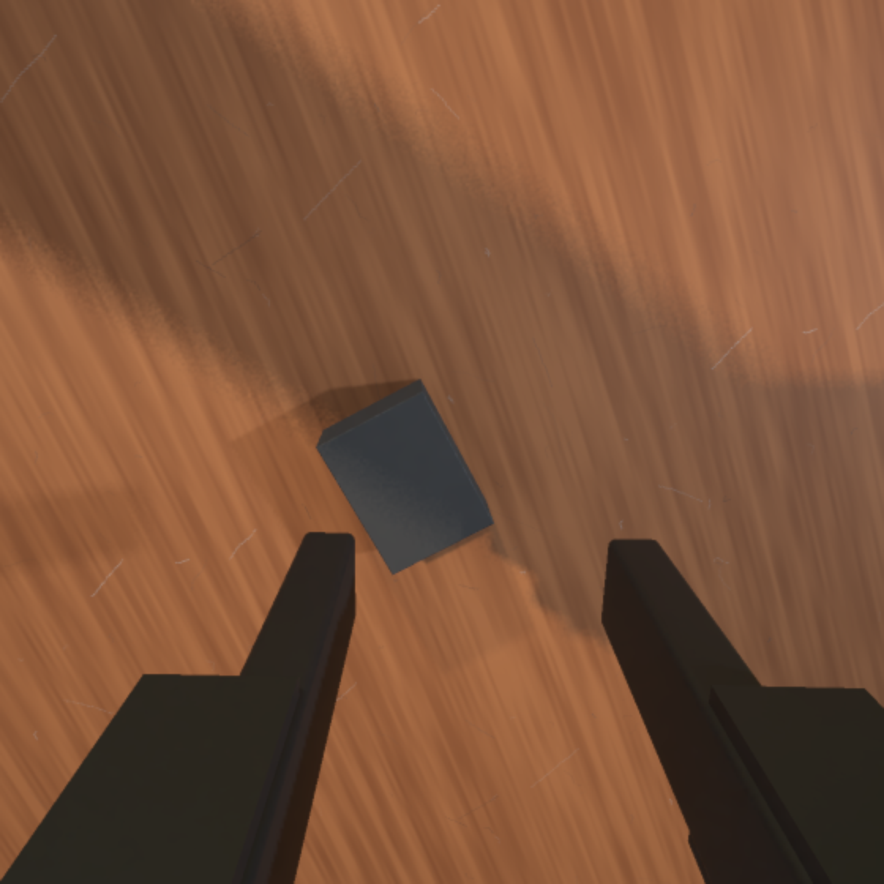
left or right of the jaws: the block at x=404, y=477 left
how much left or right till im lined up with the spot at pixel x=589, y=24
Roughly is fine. For the spot at pixel x=589, y=24: 4 centimeters right.
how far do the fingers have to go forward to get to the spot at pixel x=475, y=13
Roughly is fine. Around 10 centimeters forward.
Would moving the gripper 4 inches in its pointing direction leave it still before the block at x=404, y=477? no
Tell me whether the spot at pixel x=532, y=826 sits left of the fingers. no
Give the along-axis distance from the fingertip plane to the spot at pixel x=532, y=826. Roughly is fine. The spot at pixel x=532, y=826 is 10 centimeters ahead.
